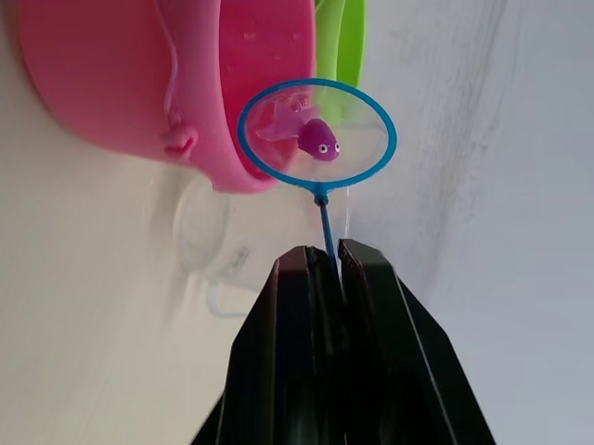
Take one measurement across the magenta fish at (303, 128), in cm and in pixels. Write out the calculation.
Actual size: about 2.9 cm
Endpoints: (275, 117), (336, 141)
Apparent size = sqrt((336 - 275)^2 + (141 - 117)^2) = 66 px
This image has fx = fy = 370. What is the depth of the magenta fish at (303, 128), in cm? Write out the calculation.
Depth = focal length * actual size / apparent size = 370 * 2.9 / 66 = 16.3 cm
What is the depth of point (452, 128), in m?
0.693
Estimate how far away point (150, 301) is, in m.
0.232
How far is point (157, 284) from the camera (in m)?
0.235
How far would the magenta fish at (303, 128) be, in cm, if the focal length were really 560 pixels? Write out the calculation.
Depth = focal length * actual size / apparent size = 560 * 2.9 / 66 = 24.6 cm
